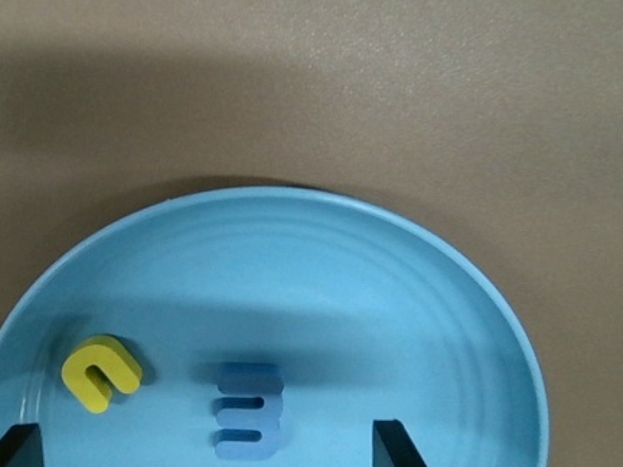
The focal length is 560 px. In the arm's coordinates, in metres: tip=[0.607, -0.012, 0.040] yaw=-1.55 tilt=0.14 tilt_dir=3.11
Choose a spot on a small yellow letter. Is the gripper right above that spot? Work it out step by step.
Small yellow letter: pixel (103, 372)
Spot straight below the gripper: (215, 361)
Error right in the picture ~ -0.041 m
Error up in the picture ~ -0.004 m
Picture right, in the arm's axes = (cos(yaw), sin(yaw)) = (cos(-1.55), sin(-1.55)) = (0.021, -1.000)
Picture up, in the arm's axes = (-sin(yaw), cos(yaw)) = (1.000, 0.021)
Move = error right * picture right + error up * picture up = -0.041 * (0.021, -1.000) + (-0.004) * (1.000, 0.021) = (-0.005, 0.041) m
Goal = tip + move = (0.607, -0.012) + (-0.005, 0.041) = (0.602, 0.029) m
Distance to move = sqrt((-0.005)**2 + 0.041**2) = 0.041 m
Lined up (within 0.02 m)? 0.041 >= 0.02, so no
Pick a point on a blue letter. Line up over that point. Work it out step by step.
Blue letter: pixel (248, 411)
Spot straight below the gripper: (215, 361)
Error right in the picture ~ 0.013 m
Error up in the picture ~ -0.017 m
Picture right, in the arm's axes = (cos(yaw), sin(yaw)) = (cos(-1.55), sin(-1.55)) = (0.021, -1.000)
Picture up, in the arm's axes = (-sin(yaw), cos(yaw)) = (1.000, 0.021)
Move = error right * picture right + error up * picture up = 0.013 * (0.021, -1.000) + (-0.017) * (1.000, 0.021) = (-0.017, -0.013) m
Goal = tip + move = (0.607, -0.012) + (-0.017, -0.013) = (0.590, -0.025) m
Distance to move = sqrt((-0.017)**2 + (-0.013)**2) = 0.021 m
Already lined up (within 0.02 m)? 0.021 >= 0.02, so no
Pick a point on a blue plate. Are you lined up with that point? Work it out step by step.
Blue plate: pixel (431, 309)
Spot straight below the gripper: (215, 361)
Error right in the picture ~ 0.075 m
Error up in the picture ~ 0.021 m
Picture right, in the arm's axes = (cos(yaw), sin(yaw)) = (cos(-1.55), sin(-1.55)) = (0.021, -1.000)
Picture up, in the arm's axes = (-sin(yaw), cos(yaw)) = (1.000, 0.021)
Move = error right * picture right + error up * picture up = 0.075 * (0.021, -1.000) + 0.021 * (1.000, 0.021) = (0.023, -0.075) m
Goal = tip + move = (0.607, -0.012) + (0.023, -0.075) = (0.630, -0.087) m
Distance to move = sqrt(0.023**2 + (-0.075)**2) = 0.078 m
Lined up (within 0.02 m)? 0.078 >= 0.02, so no
